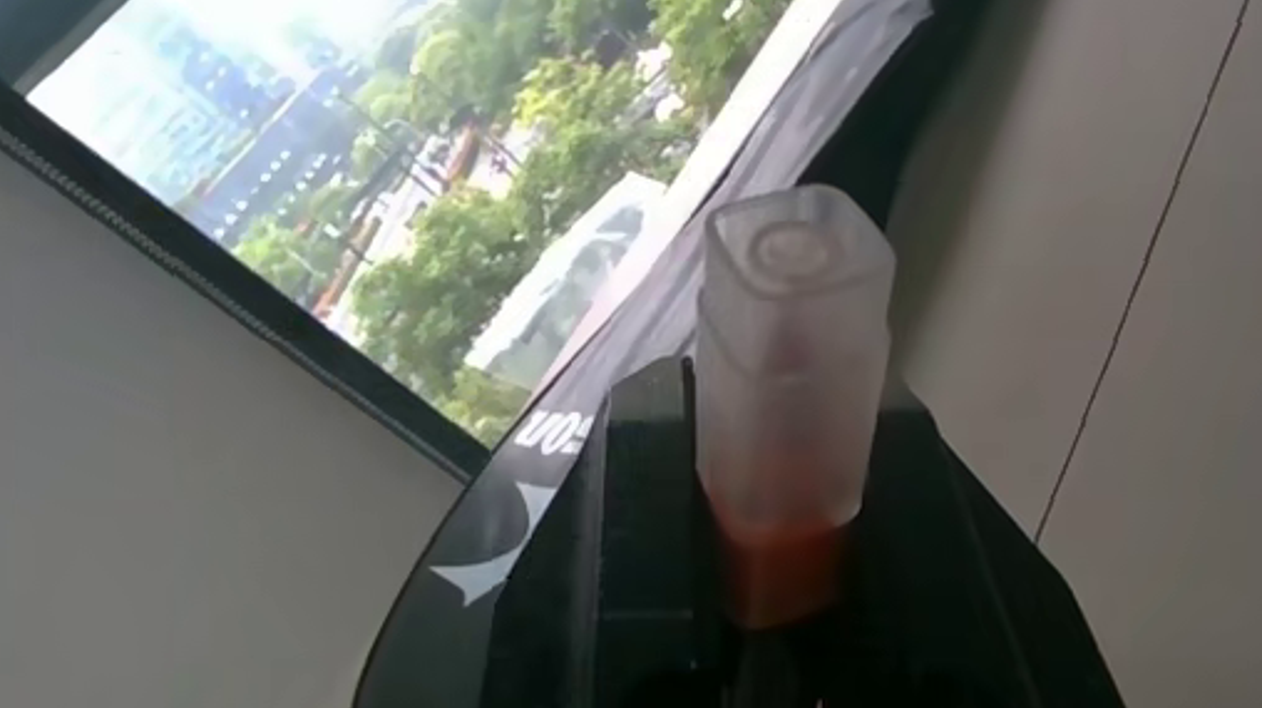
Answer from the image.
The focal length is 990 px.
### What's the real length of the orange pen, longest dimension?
3.0 cm.

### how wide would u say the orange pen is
1.2 cm.

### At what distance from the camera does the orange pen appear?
6.3 cm.

